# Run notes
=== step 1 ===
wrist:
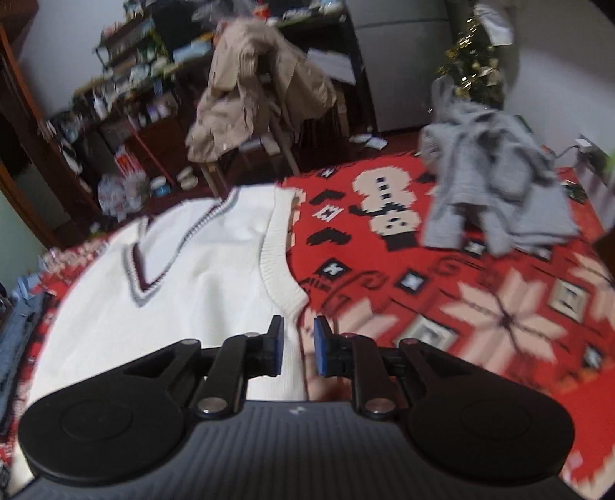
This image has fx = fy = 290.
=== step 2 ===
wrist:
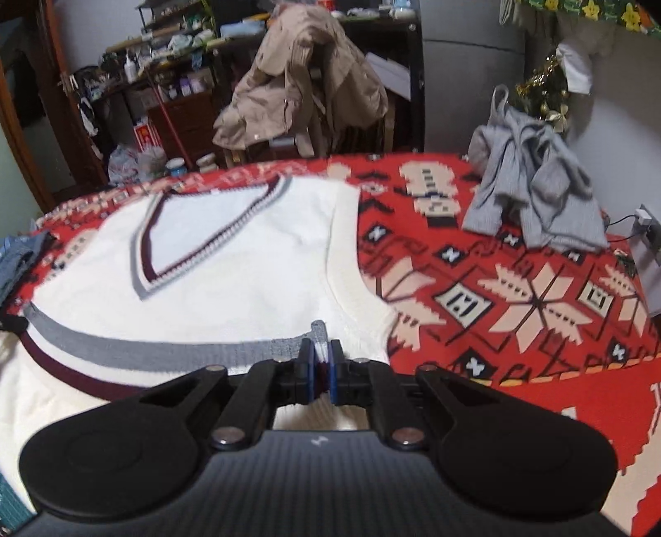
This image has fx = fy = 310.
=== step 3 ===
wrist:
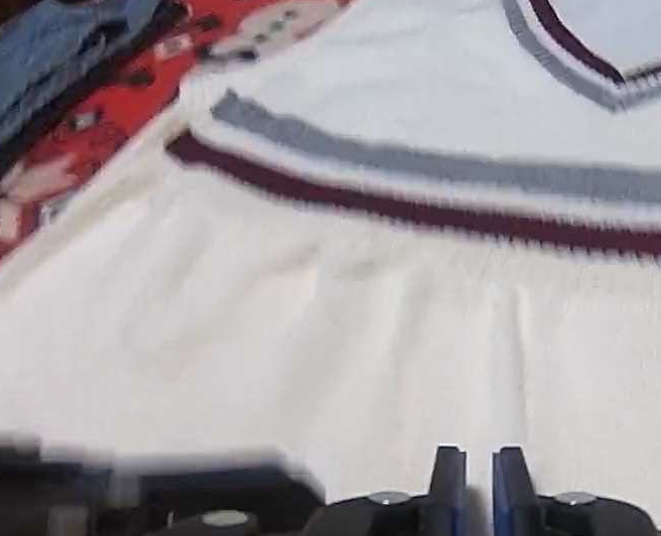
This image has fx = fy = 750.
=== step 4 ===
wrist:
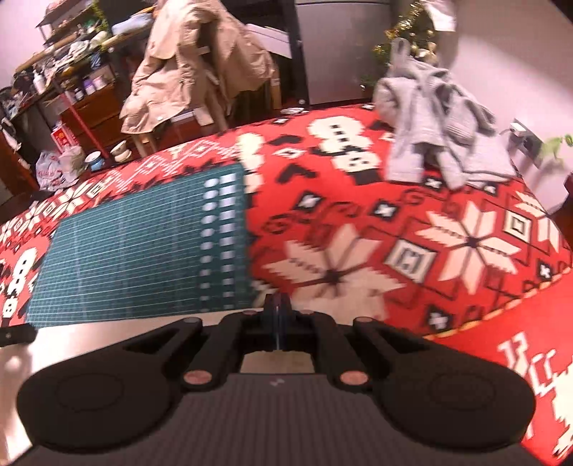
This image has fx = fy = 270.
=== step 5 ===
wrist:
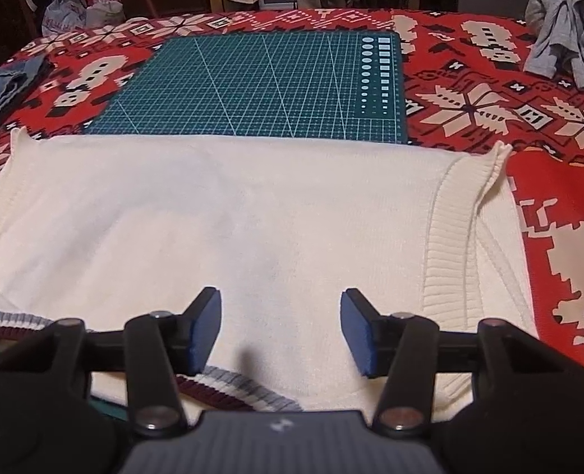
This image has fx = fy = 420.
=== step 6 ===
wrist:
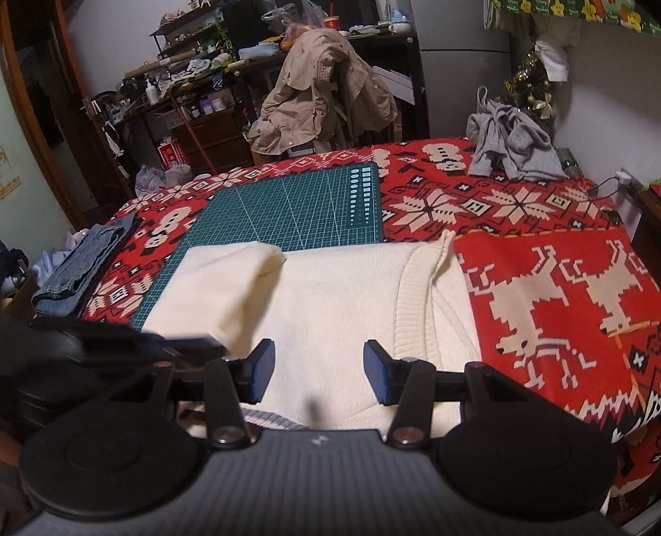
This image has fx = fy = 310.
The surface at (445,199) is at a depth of 35.4 centimetres.
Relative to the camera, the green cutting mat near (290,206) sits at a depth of 44.7 centimetres.
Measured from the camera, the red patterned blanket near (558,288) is 22.2 centimetres away.
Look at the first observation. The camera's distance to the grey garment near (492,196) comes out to 19.3 centimetres.
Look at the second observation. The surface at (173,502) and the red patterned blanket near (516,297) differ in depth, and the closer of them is the surface at (173,502).
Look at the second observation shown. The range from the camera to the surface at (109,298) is 25.0 centimetres.
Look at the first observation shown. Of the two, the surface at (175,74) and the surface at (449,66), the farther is the surface at (175,74).
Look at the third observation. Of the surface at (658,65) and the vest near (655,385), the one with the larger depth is the surface at (658,65).
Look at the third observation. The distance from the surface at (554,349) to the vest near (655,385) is 3.0 centimetres.
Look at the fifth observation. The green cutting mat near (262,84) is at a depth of 39.2 centimetres.
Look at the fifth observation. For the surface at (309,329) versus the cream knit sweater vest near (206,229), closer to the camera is the surface at (309,329).
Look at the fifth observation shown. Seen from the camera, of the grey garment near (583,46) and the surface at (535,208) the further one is the grey garment near (583,46).
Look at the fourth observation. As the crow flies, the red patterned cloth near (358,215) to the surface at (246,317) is 15.5 centimetres.
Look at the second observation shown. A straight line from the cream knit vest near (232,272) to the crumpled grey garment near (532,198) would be 28.0 centimetres long.
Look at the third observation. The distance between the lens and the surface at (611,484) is 15.7 centimetres.
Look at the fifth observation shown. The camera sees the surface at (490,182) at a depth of 25.3 centimetres.
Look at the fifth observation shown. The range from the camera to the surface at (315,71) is 40.2 centimetres.
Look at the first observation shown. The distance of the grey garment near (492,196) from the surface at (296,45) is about 129.6 centimetres.
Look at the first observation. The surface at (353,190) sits 31.1 centimetres from the camera.
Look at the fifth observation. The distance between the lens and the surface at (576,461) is 4.2 centimetres.
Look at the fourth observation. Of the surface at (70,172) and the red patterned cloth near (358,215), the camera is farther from the surface at (70,172).
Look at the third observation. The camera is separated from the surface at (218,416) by 20.8 centimetres.
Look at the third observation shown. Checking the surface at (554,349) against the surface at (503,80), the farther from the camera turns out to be the surface at (503,80).
